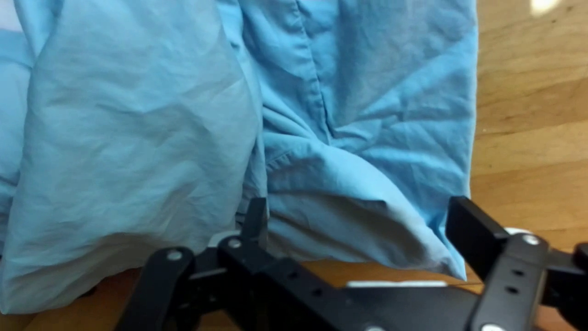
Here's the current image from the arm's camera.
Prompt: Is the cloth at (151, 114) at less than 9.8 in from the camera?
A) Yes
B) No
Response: A) Yes

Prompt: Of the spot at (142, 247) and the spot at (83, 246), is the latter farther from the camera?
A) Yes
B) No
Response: B) No

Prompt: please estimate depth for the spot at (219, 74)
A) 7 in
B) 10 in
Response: A) 7 in

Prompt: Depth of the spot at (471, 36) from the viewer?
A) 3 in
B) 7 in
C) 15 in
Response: B) 7 in

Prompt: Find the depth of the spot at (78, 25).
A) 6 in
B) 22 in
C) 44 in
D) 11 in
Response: A) 6 in

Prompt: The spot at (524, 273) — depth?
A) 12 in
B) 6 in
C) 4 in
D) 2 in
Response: C) 4 in

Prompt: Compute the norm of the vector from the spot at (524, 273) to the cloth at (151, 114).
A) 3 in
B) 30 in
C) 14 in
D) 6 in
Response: D) 6 in

